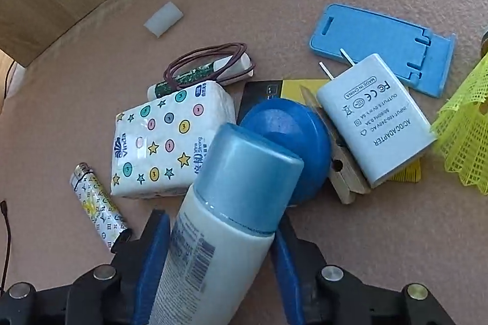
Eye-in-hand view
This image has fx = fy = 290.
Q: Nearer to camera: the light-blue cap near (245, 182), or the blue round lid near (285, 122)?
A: light-blue cap
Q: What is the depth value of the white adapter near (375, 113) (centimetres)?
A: 10.4
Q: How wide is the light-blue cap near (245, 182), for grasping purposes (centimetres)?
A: 3.3
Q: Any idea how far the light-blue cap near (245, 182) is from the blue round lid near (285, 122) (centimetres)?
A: 3.6
